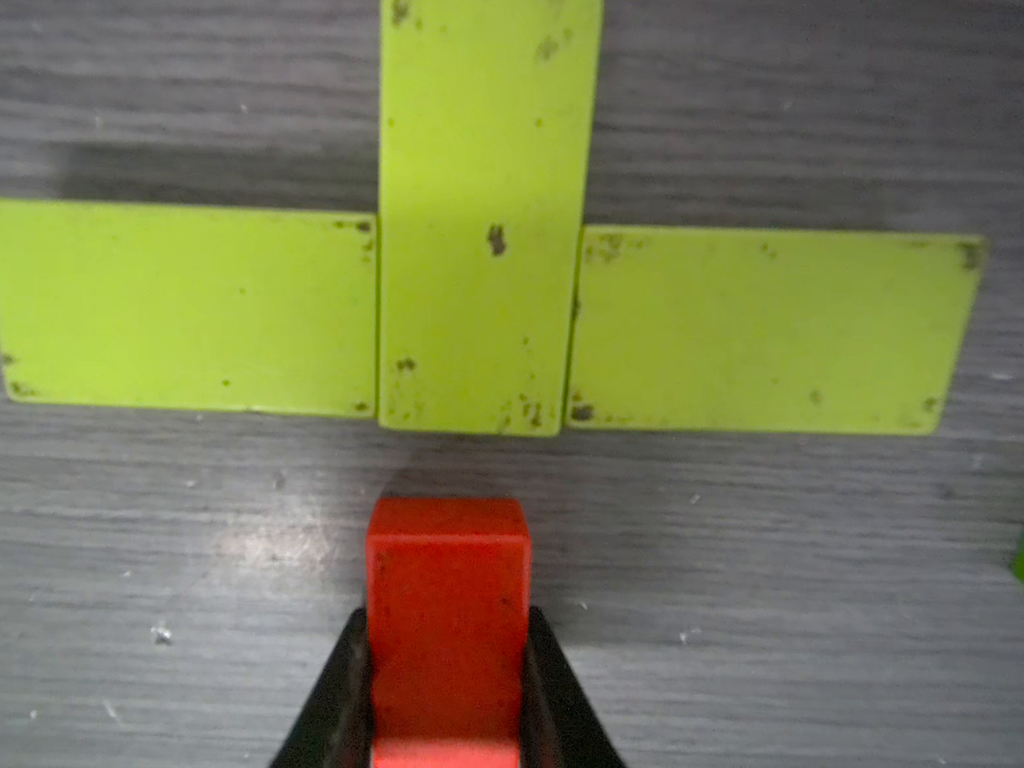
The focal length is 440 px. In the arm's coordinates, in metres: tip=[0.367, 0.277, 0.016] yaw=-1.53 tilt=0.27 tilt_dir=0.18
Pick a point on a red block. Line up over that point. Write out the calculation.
Red block: at (449, 559)
Spot straight below the gripper: (454, 629)
Error right in the picture ≈ -0.001 m
Error up in the picture ≈ 0.025 m
Picture right, in the arm's axes = (cos(yaw), sin(yaw)) = (cos(-1.53), sin(-1.53)) = (0.041, -0.999)
Picture up, in the arm's axes = (-sin(yaw), cos(yaw)) = (0.999, 0.041)
Move = error right × picture right + error up × picture up = -0.001 × (0.041, -0.999) + 0.025 × (0.999, 0.041) = (0.025, 0.002) m
Goal = tip + move = (0.367, 0.277) + (0.025, 0.002) = (0.392, 0.279) m
Length of the move = √(0.025² + 0.002²) = 0.025 m
Already lined up (within 0.02 m)? 0.025 ≥ 0.02, so no
